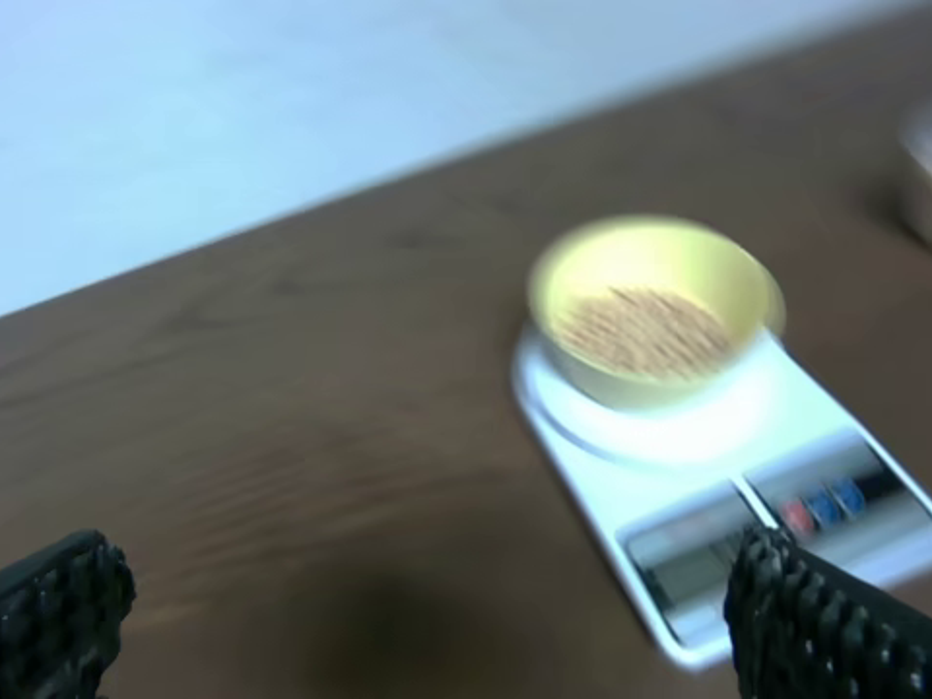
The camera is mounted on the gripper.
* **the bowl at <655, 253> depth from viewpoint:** 367 mm.
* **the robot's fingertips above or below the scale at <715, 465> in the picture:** Below.
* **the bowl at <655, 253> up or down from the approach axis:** Down.
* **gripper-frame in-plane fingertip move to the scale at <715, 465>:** Right by 144 mm and down by 121 mm.
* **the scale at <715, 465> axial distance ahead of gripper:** 191 mm.
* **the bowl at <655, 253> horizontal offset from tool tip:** Right by 129 mm.
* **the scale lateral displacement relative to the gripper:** Right by 144 mm.
